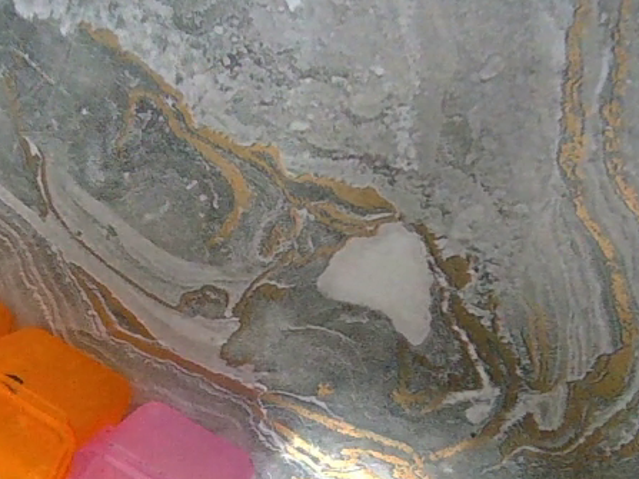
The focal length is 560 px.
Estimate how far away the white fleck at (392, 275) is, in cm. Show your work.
Real size: about 1.7 cm
Edges: (343, 248), (429, 296)
Size in the image = sqrt((429 - 343)^2 + (296 - 248)^2) = 98 px
Distance from the camera = focal length * real size / size in the image = 560 * 1.7 / 98 = 9.7 cm
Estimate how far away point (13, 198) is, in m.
0.108
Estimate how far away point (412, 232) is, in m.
0.095
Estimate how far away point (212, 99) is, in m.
0.096
